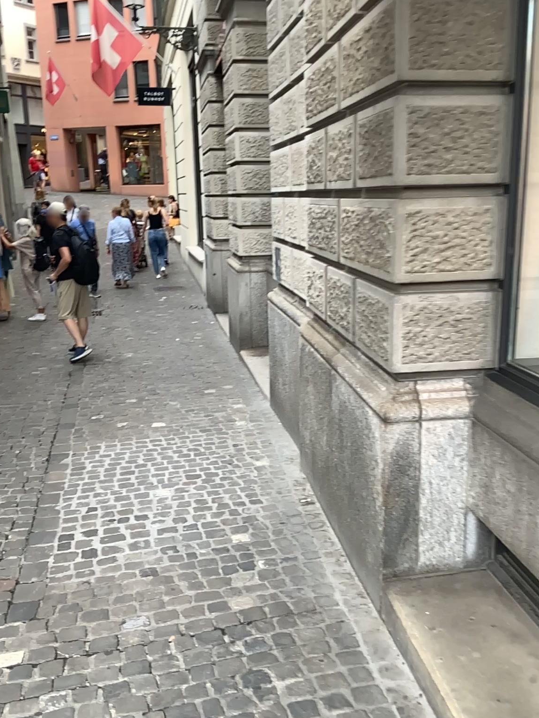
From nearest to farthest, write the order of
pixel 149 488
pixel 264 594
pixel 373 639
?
1. pixel 373 639
2. pixel 264 594
3. pixel 149 488

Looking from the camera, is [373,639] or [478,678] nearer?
[478,678]

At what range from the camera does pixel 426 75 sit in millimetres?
2447

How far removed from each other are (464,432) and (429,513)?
0.32 meters

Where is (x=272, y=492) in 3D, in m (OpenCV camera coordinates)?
(0.01, 0.73, 4.03)

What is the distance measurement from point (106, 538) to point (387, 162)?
217cm

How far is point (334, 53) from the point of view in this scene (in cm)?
310

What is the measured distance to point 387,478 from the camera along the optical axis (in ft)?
9.03

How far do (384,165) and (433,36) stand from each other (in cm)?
46

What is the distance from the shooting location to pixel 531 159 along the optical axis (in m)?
2.58

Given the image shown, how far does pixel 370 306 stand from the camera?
9.47ft

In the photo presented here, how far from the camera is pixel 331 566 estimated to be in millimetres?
3198

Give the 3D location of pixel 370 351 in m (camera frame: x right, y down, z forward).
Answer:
(0.40, -0.03, 2.93)

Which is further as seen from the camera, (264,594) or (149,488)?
(149,488)

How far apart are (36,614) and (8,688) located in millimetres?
510

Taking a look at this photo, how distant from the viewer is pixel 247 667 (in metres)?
2.46

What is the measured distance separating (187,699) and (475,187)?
188 centimetres

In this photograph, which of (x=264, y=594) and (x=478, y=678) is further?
(x=264, y=594)

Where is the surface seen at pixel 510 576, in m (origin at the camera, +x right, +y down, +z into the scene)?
(0.84, 0.76, 2.54)

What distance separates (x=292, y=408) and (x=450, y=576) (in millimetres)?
1953

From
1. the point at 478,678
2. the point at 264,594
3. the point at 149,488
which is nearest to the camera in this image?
the point at 478,678

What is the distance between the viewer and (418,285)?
8.46 feet

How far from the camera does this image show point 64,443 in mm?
4868
